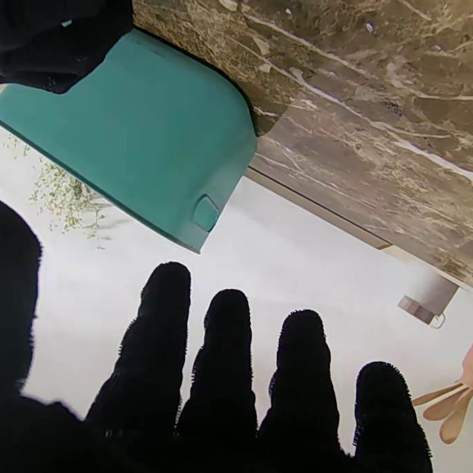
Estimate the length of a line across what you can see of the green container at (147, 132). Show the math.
Actual span ~ 14.5 cm
Opposite edges: (89, 187), (179, 52)
Span in the image = sqrt((179 - 89)**2 + (187 - 52)**2) = 162 px
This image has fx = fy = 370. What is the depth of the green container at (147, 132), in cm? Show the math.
Distance from the camera = focal length * actual span / span in the image = 370 * 14.5 / 162 = 33.1 cm
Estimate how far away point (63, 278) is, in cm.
71.8
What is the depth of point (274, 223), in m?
0.628
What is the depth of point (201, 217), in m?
0.370
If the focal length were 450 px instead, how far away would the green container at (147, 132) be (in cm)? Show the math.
Distance from the camera = focal length * actual span / span in the image = 450 * 14.5 / 162 = 40.3 cm
